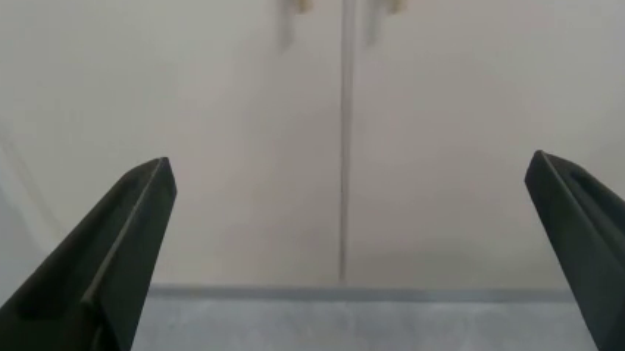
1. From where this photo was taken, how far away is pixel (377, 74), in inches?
18.5
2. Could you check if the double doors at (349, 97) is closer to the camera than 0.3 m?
No.
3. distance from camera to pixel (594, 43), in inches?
17.5
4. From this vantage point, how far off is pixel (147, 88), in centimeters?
48.8
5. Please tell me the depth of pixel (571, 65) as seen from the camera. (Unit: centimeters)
46.0
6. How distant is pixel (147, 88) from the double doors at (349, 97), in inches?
8.0
